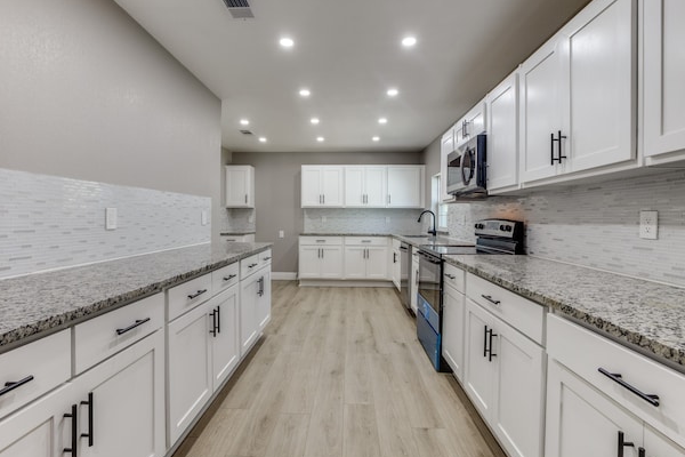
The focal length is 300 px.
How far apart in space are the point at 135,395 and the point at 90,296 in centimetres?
43

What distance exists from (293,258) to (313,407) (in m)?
3.93

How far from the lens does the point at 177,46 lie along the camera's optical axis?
218cm

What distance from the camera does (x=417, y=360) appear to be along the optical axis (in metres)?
2.49

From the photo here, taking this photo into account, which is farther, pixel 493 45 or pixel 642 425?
pixel 493 45

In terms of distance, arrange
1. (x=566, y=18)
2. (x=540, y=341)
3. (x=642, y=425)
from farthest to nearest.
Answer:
(x=566, y=18)
(x=540, y=341)
(x=642, y=425)

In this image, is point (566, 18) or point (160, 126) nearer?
point (566, 18)

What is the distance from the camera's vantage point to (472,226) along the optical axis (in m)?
3.44

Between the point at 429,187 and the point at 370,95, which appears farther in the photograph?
the point at 429,187

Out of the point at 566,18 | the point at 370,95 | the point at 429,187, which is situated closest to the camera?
the point at 566,18

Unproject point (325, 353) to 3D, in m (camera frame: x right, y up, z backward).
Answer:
(-0.15, -1.08, -2.59)

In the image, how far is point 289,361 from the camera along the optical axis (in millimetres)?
2427

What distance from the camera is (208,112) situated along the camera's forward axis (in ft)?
9.45

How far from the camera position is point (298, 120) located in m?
3.84

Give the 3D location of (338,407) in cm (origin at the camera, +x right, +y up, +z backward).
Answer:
(-3, -111, -187)

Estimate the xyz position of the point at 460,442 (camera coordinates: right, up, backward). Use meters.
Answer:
(0.62, -1.12, -1.59)

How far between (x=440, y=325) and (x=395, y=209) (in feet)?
11.5

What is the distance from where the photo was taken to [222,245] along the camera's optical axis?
2671 millimetres

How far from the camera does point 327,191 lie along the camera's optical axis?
5.32 metres

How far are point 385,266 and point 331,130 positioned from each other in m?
2.36

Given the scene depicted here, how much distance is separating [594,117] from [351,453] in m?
1.93

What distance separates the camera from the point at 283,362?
240 centimetres

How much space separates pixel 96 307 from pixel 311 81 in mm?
2510
